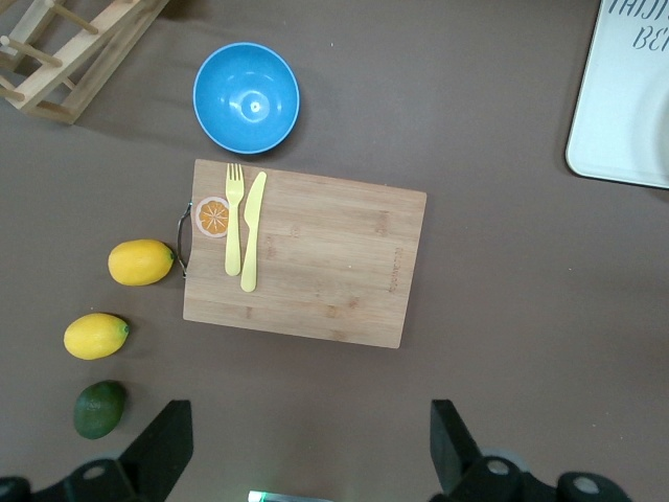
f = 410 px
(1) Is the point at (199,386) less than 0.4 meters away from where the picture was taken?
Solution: no
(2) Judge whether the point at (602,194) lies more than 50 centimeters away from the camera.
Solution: yes
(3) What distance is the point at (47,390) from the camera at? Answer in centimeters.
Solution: 63.5 centimeters
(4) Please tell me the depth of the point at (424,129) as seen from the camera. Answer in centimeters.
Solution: 57.2 centimeters
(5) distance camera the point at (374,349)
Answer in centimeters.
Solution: 62.9 centimeters
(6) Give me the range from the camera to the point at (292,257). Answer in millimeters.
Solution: 591 millimeters
